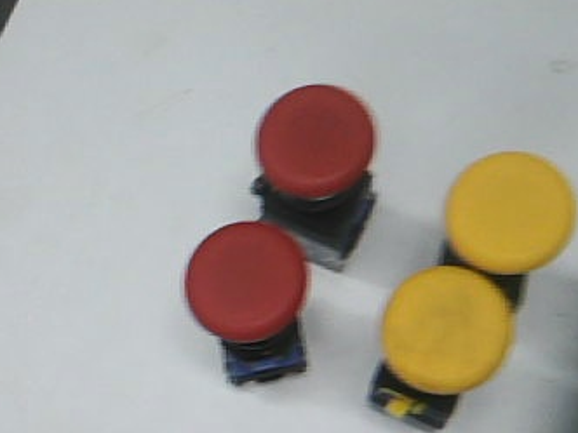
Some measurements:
Operator: Planning a pinch grasp on the yellow button located at (x=512, y=204): how wide is it? Reply in plain English.
Robot: About 3.7 cm, judging by the image.
Operator: Not the length, the width: how wide is the red button located at (x=248, y=273)? Reply in plain English.
Robot: Approximately 3.7 cm.
Operator: what is distance of the red button located at (x=248, y=273) to the camera
Reply in plain English.
Robot: That's 25.6 cm.
